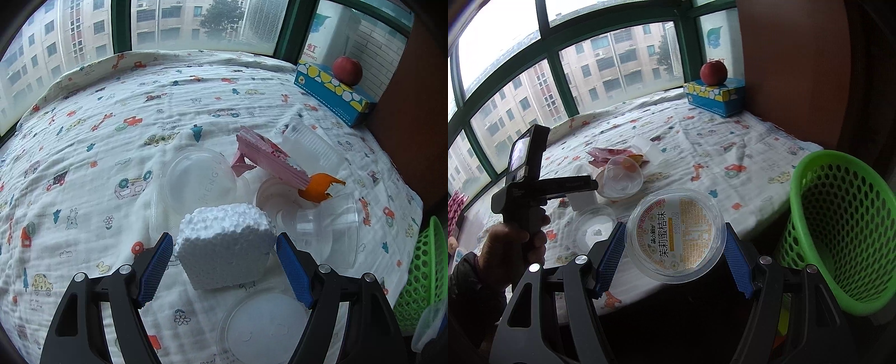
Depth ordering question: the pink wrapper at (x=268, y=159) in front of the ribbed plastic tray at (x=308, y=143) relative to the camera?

yes

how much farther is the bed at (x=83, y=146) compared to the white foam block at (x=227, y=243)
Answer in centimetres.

9.9 centimeters

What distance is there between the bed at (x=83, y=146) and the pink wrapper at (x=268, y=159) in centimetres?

26.3 centimeters

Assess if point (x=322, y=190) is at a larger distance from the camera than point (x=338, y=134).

no

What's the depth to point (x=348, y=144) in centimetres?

27.3 centimeters

